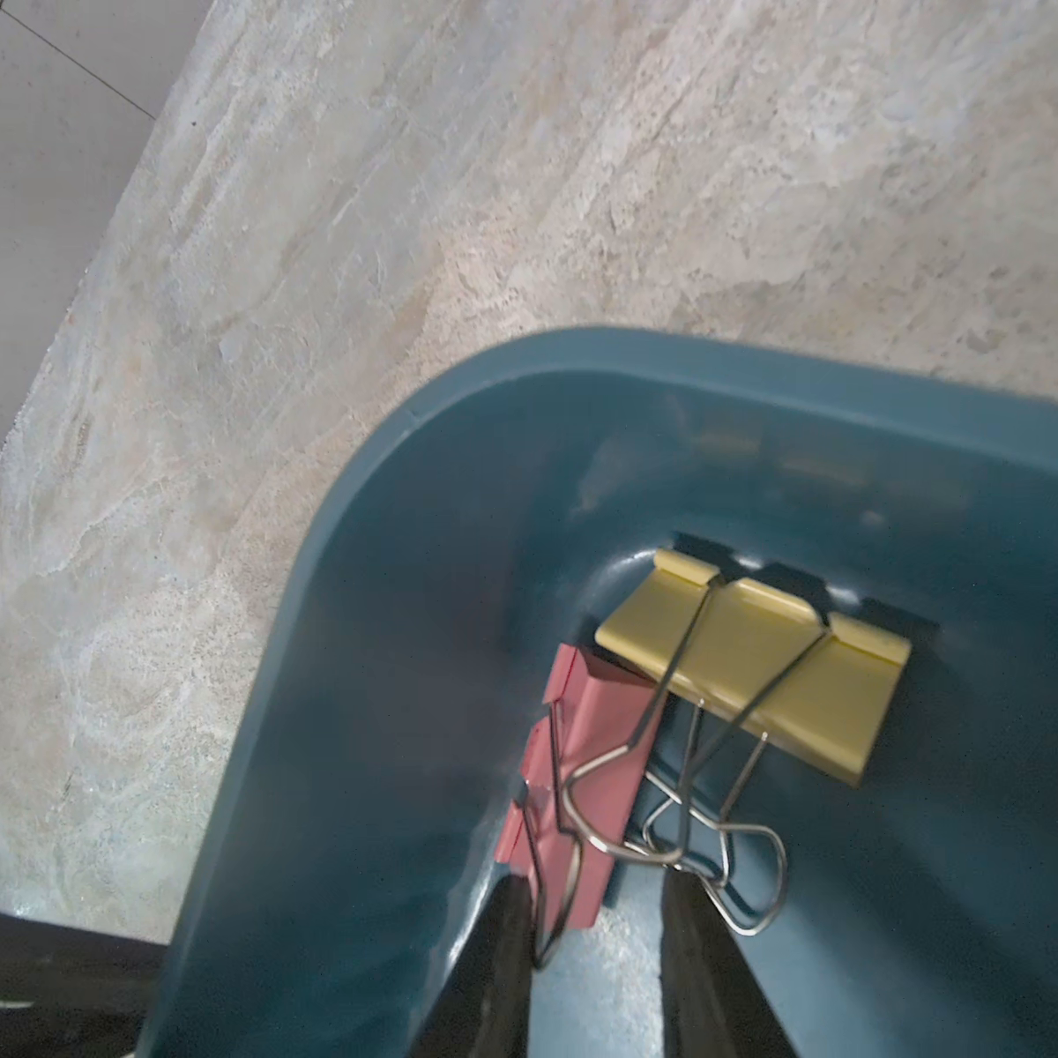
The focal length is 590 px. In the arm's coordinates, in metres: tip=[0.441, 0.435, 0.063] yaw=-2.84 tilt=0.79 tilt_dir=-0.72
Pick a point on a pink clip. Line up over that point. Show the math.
Pink clip: pixel (586, 761)
Spot straight below the gripper: (670, 851)
Gap right in the picture ≈ -0.012 m
Gap up in the picture ≈ 0.017 m
Picture right, in the arm's axes = (cos(yaw), sin(yaw)) = (cos(-2.84), sin(-2.84)) = (-0.955, -0.297)
Picture up, in the arm's axes = (-sin(yaw), cos(yaw)) = (0.297, -0.955)
Move = gap right * picture right + gap up * picture up = -0.012 * (-0.955, -0.297) + 0.017 * (0.297, -0.955) = (0.017, -0.013) m
Target = tip + move = (0.441, 0.435) + (0.017, -0.013) = (0.458, 0.422) m
Distance to move = sqrt(0.017^2 + (-0.013)^2) = 0.021 m
Lined up before moving (within 0.02 m)? 0.021 >= 0.02, so no
